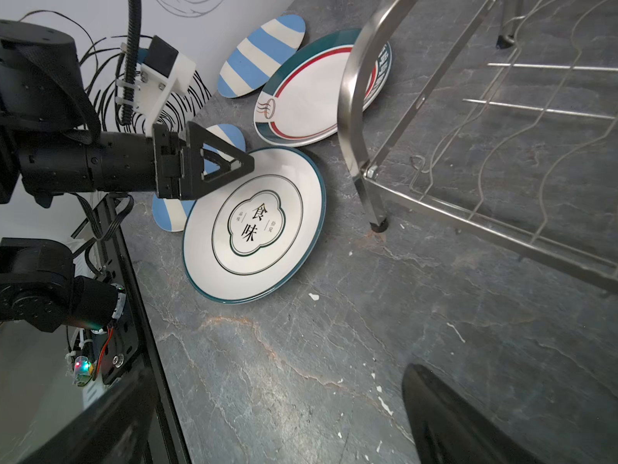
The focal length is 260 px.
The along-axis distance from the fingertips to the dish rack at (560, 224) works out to 11cm.
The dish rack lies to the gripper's right.
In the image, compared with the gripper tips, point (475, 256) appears higher.
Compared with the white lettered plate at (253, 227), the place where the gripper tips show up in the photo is lower.
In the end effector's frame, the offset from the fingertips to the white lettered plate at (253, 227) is 3cm to the left, 6cm down and 23cm forward.
